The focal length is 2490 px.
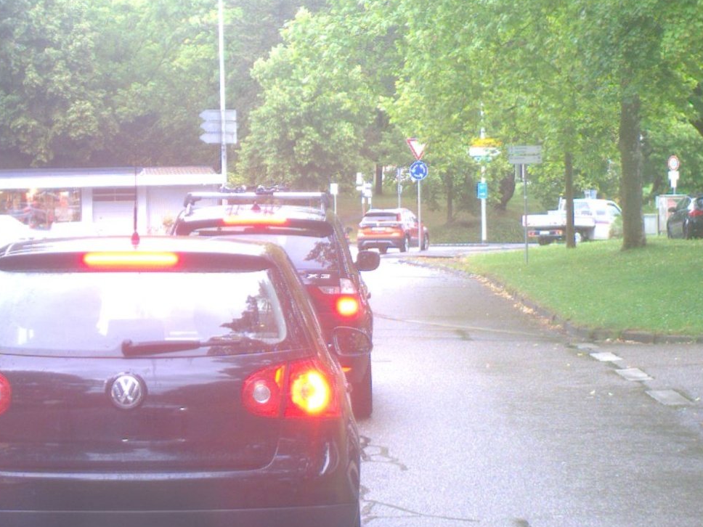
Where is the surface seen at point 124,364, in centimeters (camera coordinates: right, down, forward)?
(-80, 35, 878)

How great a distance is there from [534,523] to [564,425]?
5.72 metres

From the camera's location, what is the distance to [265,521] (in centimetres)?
879

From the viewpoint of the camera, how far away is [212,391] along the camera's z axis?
29.1ft

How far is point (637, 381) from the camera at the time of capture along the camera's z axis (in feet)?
76.9

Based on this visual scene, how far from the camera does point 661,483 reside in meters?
14.8

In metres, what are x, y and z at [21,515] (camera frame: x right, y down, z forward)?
(-1.16, 0.88, 8.70)

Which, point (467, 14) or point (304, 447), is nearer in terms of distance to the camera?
point (304, 447)

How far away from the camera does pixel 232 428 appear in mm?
8802

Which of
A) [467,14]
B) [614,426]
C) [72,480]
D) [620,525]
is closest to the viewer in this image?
[72,480]

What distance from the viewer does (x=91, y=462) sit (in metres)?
8.77

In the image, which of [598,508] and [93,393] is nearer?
[93,393]

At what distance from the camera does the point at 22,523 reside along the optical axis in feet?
28.6

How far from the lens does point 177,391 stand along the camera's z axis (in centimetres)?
878

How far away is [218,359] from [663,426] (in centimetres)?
1015

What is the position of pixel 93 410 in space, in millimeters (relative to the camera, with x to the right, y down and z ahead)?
(-906, 512, 8725)

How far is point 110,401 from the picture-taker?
8.78 meters

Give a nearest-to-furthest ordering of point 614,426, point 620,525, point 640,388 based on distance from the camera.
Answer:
point 620,525
point 614,426
point 640,388

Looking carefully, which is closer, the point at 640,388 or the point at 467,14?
the point at 640,388

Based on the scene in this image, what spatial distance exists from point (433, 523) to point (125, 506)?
4471mm

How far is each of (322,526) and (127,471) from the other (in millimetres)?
719

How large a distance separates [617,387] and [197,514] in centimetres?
1441

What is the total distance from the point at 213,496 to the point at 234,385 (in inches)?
15.5
